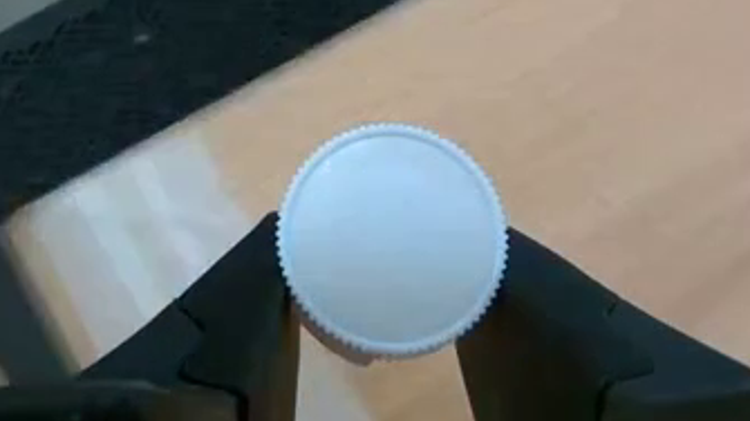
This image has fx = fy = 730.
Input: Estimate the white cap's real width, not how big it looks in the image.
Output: 0.026 m
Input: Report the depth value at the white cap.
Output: 0.084 m
